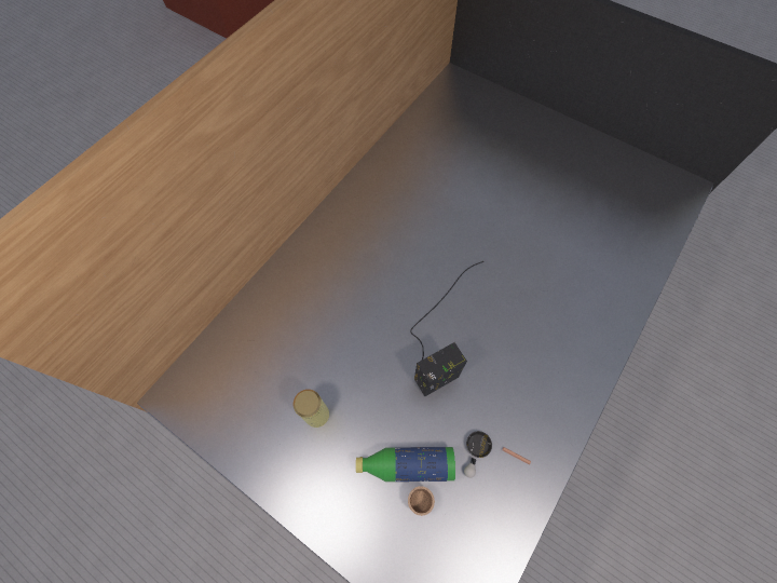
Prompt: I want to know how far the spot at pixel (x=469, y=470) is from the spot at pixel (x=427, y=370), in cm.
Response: 22.1 cm

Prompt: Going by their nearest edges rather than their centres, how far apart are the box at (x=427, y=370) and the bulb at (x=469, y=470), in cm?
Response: 15.4 cm

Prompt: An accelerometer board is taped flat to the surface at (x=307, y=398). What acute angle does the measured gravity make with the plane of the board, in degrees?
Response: 90 deg

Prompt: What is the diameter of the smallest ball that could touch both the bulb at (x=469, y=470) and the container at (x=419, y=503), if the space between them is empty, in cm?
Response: 8.0 cm

